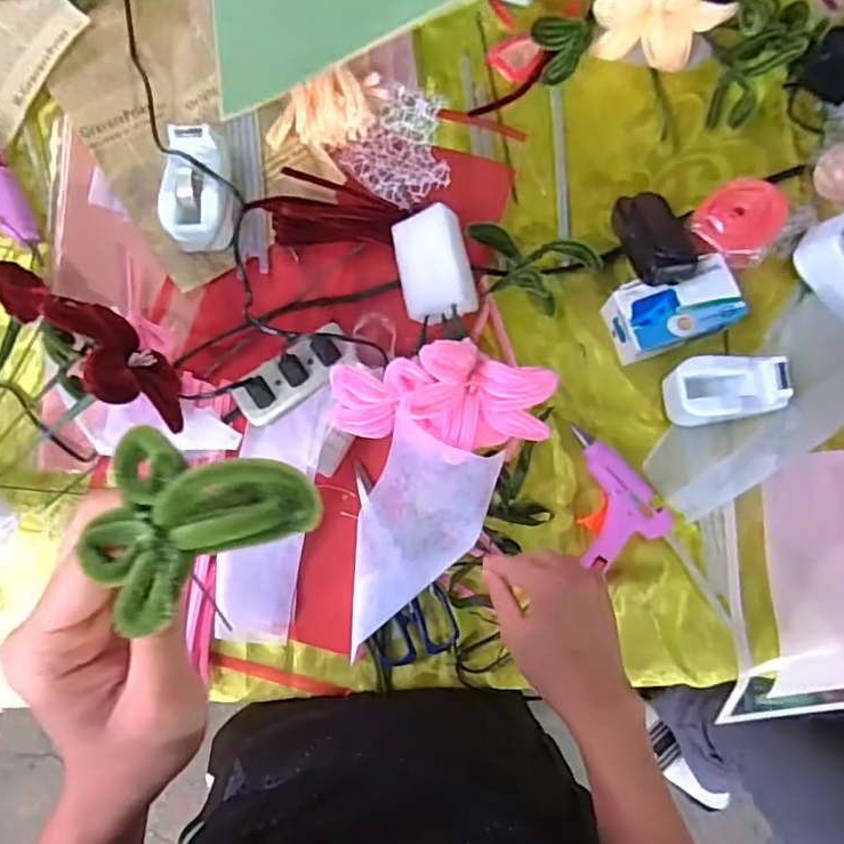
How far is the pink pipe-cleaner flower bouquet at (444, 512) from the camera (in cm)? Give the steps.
Edge pixels: (352, 365), (352, 656)
Physical size ~ 24.2 cm
Size in the image = 656 - 365 = 291 px
Focal length ~ 640 px
Distance = focal length * physical size / size in the image = 640 * 24.2 / 291 = 53.2 cm
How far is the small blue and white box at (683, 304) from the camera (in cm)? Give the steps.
Edge pixels: (608, 332), (737, 282)
Physical size ~ 12.8 cm
Size in the image = sqrt((737 - 608)**2 + (332 - 282)**2) = 138 px
Distance = focal length * physical size / size in the image = 640 * 12.8 / 138 = 59.4 cm
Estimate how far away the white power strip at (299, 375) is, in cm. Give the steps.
Edge pixels: (240, 411), (344, 336)
Physical size ~ 11.5 cm
Size in the image = sqrt((344 - 240)**2 + (411 - 336)**2) = 128 px
Distance = focal length * physical size / size in the image = 640 * 11.5 / 128 = 57.5 cm
